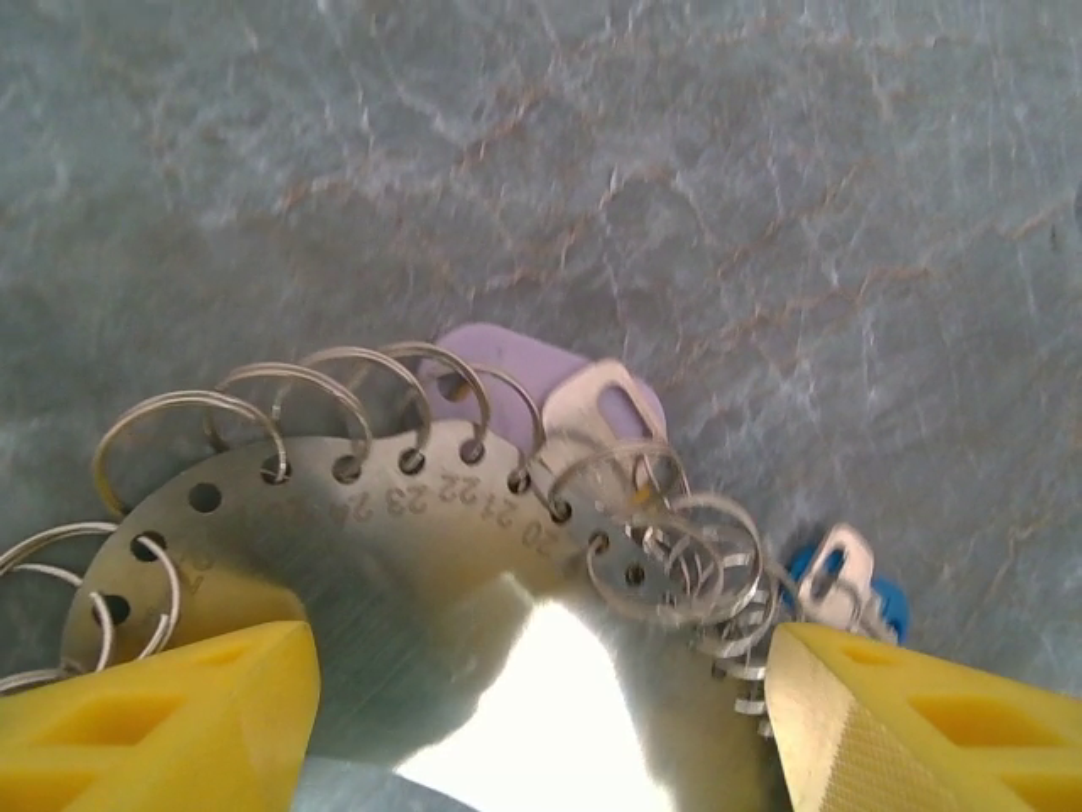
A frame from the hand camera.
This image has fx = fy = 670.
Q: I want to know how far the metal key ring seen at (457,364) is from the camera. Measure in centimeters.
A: 11.1
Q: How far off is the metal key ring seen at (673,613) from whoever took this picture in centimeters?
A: 12.5
